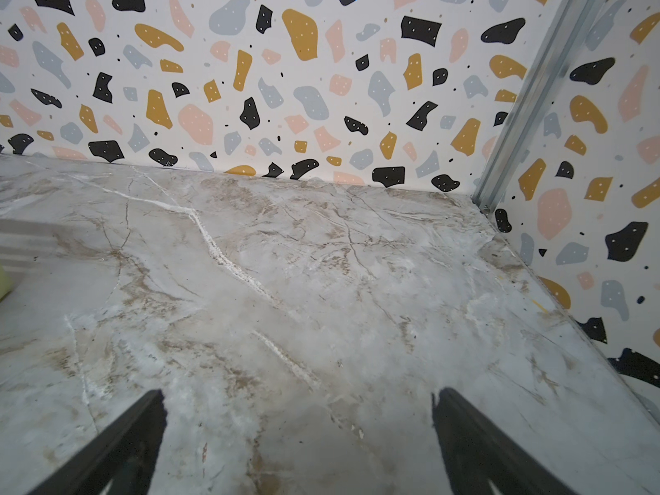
Operator: How much distance separates the camera from the spot at 557,79?
A. 411 millimetres
B. 661 millimetres
Robot: A
Operator: depth from camera for the spot at 519,346
A. 262 millimetres
B. 538 millimetres
C. 128 millimetres
D. 1103 millimetres
Robot: A
Operator: Camera distance of the spot at 173,215?
A. 675 millimetres
B. 332 millimetres
C. 163 millimetres
D. 80 millimetres
Robot: B
Operator: I want to know how far the spot at 527,69 is from the camera.
A. 115 millimetres
B. 419 millimetres
C. 219 millimetres
Robot: B
